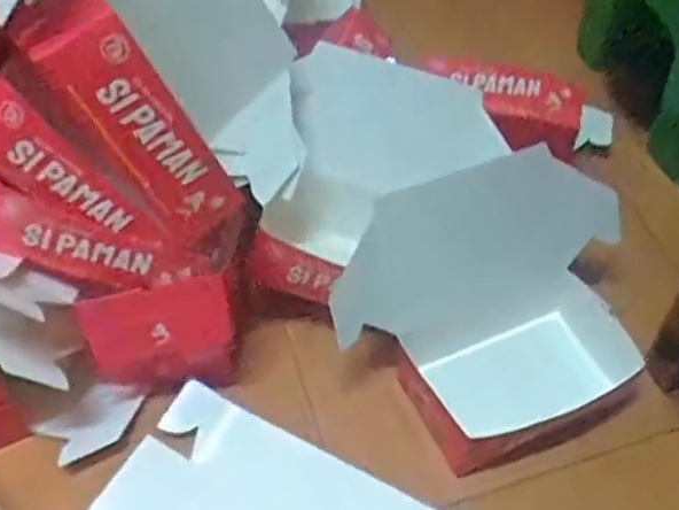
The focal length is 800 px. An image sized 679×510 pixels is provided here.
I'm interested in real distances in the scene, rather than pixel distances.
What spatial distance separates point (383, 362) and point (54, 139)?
13.42 inches

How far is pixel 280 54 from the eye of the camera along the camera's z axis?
713mm

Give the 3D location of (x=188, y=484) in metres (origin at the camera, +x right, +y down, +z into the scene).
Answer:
(-0.123, 0.186, 0.654)

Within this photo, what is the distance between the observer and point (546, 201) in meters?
0.705

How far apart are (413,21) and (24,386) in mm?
850

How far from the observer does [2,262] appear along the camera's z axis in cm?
59.1

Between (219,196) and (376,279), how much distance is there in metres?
0.154

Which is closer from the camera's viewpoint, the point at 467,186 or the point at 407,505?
the point at 407,505

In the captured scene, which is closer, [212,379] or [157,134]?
[157,134]

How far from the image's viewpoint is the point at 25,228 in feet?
1.942

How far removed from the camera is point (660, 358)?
2.301 feet

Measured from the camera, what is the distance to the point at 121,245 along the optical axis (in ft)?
1.954

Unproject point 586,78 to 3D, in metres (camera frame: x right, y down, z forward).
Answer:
(0.313, -0.223, 1.000)

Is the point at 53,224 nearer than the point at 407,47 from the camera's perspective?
Yes

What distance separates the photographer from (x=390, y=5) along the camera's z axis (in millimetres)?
1238

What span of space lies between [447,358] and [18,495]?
1.209 feet

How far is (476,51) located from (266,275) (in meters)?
0.621

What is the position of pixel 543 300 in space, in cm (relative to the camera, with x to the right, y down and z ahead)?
(18.6, 4.1, 72.1)

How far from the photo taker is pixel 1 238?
0.601 meters

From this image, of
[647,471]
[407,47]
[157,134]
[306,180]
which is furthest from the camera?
[407,47]

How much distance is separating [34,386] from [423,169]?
396 mm

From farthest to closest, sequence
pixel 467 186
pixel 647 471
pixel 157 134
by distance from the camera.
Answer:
pixel 467 186 → pixel 647 471 → pixel 157 134

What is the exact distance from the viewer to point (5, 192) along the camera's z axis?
58.0 cm
